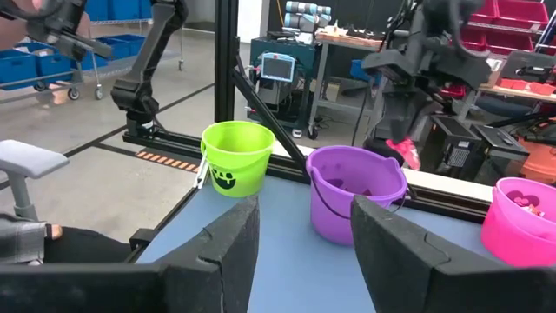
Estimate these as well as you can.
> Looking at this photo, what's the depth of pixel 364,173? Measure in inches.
It's about 21.1 inches away.
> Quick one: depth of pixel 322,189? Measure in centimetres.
43.0 centimetres from the camera.
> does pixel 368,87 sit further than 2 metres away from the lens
yes
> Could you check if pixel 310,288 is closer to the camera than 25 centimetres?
no
